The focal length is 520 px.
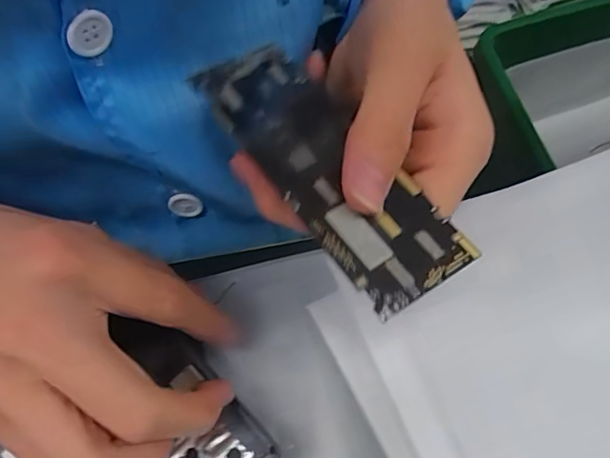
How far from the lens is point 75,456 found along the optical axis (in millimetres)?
174

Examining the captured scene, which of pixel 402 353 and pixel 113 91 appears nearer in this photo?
pixel 402 353

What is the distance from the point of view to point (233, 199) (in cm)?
28.0

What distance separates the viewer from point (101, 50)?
0.22m

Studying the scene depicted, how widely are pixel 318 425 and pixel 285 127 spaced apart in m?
0.14

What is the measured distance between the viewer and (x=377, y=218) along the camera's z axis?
0.584ft

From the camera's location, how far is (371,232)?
175mm

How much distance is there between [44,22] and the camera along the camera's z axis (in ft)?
0.68

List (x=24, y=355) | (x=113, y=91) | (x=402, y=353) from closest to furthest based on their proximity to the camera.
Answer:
1. (x=24, y=355)
2. (x=402, y=353)
3. (x=113, y=91)

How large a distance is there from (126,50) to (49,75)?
3.4 centimetres

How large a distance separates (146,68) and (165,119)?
0.082 ft

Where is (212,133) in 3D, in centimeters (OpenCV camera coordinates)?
(-4.6, -4.7, 25.6)

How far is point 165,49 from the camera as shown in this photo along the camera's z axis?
0.24m

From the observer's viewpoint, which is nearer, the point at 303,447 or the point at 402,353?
the point at 402,353

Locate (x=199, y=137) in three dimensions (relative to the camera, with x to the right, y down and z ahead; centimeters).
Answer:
(-5.2, -4.5, 25.6)

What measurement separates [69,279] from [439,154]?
0.453ft

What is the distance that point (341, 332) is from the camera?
22.4 centimetres

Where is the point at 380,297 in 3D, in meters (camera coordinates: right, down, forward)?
(0.024, 0.021, 0.162)

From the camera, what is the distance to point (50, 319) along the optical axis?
0.17m

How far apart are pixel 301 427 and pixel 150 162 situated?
148 mm

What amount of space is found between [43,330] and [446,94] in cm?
16.3

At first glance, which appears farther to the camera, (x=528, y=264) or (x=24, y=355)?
(x=528, y=264)

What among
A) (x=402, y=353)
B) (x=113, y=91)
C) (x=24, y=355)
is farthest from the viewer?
(x=113, y=91)
